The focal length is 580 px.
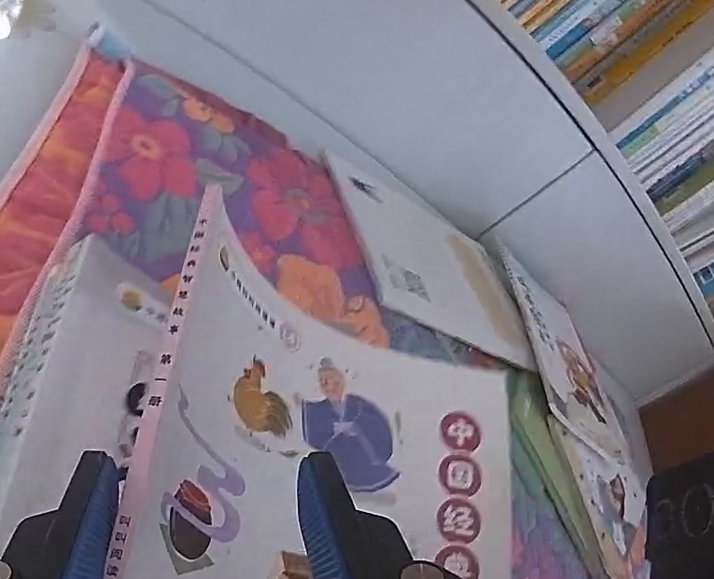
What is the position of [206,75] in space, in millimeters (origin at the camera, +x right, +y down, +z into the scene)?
(-103, -159, 391)

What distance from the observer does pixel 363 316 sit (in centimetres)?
33.8

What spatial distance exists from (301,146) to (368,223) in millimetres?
82

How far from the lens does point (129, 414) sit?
0.163 meters

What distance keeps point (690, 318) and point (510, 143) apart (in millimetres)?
438

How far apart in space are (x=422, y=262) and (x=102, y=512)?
36.4cm

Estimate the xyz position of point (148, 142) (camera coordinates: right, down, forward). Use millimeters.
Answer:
(-106, -79, 279)

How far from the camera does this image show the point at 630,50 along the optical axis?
0.516 metres

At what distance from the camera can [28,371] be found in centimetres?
15.2

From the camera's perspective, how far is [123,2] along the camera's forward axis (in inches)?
14.78

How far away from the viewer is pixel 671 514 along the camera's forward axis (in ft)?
0.743

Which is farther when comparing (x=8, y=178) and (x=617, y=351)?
(x=617, y=351)

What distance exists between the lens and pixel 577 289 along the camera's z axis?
0.691 m

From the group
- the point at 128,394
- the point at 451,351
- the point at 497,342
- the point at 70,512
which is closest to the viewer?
the point at 70,512

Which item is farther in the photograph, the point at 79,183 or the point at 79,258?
the point at 79,183

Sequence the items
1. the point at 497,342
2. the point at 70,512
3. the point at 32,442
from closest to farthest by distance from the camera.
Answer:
the point at 70,512, the point at 32,442, the point at 497,342

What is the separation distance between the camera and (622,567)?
1.579 ft

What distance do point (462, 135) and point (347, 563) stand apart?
49.3cm

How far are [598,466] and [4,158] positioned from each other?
1.758 ft

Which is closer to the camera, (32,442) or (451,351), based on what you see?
(32,442)

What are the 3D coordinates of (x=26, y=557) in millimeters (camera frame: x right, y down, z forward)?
(-48, 42, 70)

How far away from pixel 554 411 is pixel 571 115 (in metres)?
0.279

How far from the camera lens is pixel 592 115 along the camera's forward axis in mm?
511
